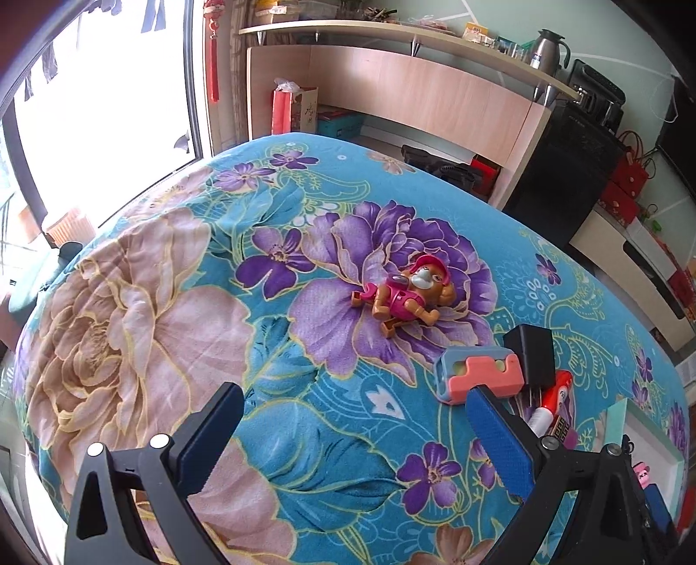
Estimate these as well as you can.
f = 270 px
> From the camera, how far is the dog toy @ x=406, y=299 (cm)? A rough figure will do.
19
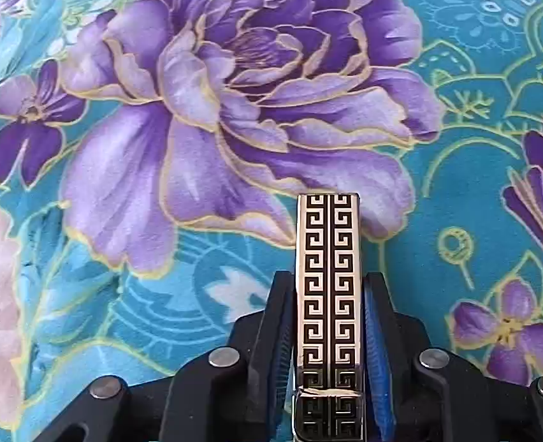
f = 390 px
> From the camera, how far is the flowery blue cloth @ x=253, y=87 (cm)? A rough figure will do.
17
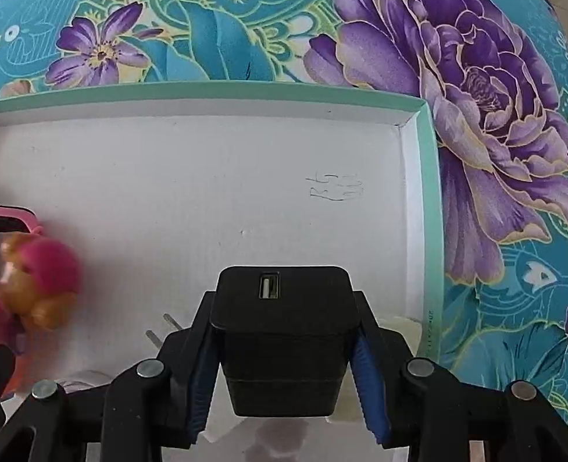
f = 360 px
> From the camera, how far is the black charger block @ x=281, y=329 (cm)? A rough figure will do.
9
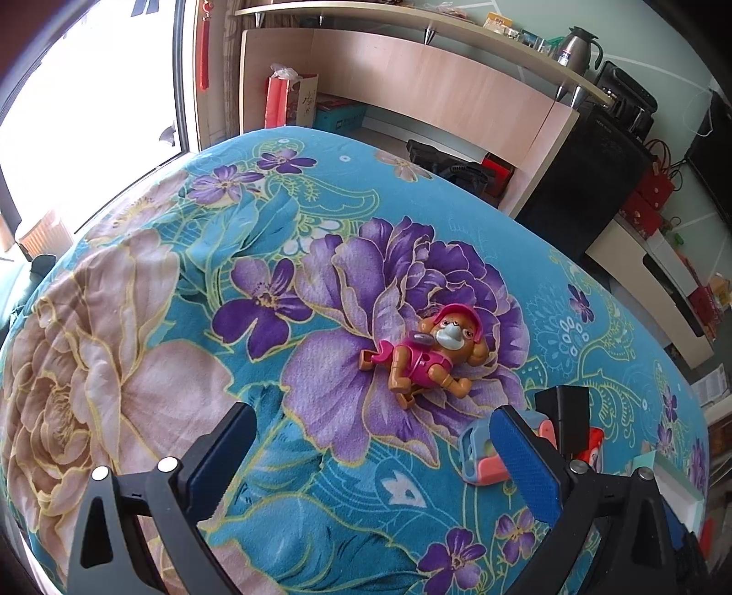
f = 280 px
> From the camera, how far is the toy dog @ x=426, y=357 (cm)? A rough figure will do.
16
